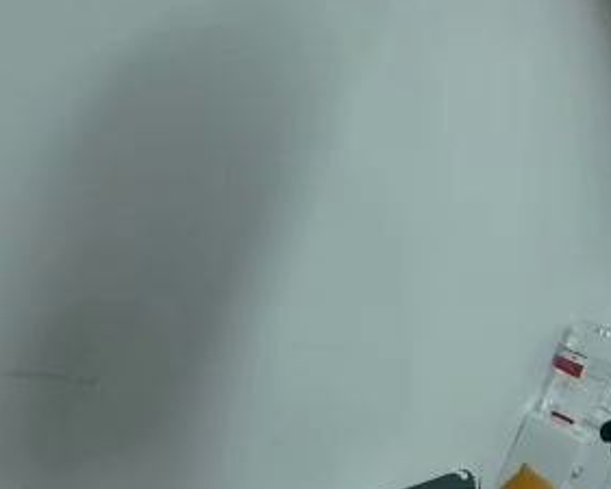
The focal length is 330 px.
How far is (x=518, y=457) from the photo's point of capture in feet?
3.258

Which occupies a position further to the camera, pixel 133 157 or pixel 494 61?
pixel 494 61

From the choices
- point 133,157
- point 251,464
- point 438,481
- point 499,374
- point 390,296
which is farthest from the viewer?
point 499,374

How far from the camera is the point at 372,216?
0.563m

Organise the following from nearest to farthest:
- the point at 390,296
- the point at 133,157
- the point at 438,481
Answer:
1. the point at 133,157
2. the point at 390,296
3. the point at 438,481

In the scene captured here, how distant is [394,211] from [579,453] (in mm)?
1256

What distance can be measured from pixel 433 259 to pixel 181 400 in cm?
52.3

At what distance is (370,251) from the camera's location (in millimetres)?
568

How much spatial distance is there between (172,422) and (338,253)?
1.160 ft

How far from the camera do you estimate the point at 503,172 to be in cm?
73.5

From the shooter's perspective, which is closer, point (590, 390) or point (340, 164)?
point (340, 164)

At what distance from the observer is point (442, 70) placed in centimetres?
59.9

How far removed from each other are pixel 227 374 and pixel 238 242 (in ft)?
0.618

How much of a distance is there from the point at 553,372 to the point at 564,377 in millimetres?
57

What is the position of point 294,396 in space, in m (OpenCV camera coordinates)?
(-0.028, 0.249, 0.519)

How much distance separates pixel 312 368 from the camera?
53.1 cm

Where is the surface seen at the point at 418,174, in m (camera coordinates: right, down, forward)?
(0.202, -0.137, 0.602)

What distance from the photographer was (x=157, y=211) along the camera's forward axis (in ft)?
1.358

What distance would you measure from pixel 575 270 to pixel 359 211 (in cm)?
116.5

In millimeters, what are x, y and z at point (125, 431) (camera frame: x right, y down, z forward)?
(-259, 229, 397)

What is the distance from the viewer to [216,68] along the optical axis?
428mm

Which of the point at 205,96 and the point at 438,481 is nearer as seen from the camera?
the point at 205,96

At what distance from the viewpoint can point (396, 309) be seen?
610 millimetres
